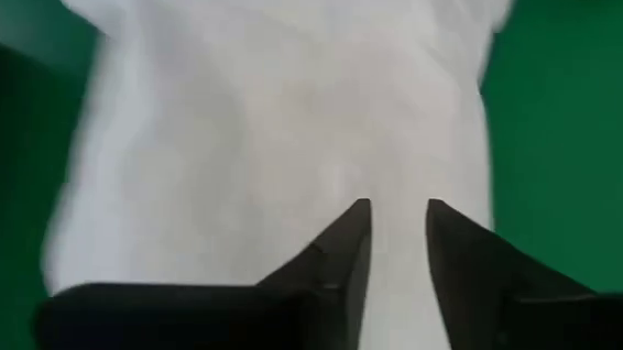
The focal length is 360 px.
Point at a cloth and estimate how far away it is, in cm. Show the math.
Location: (284, 102)
Opposite edges: (73, 151), (487, 151)
Size in the image = 487 - 73 = 414 px
Physical size ≈ 30.1 cm
Distance = focal length * physical size / size in the image = 360 * 30.1 / 414 = 26.2 cm
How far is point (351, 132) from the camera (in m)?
0.24
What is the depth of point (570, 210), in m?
0.21
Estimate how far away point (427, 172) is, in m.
0.23
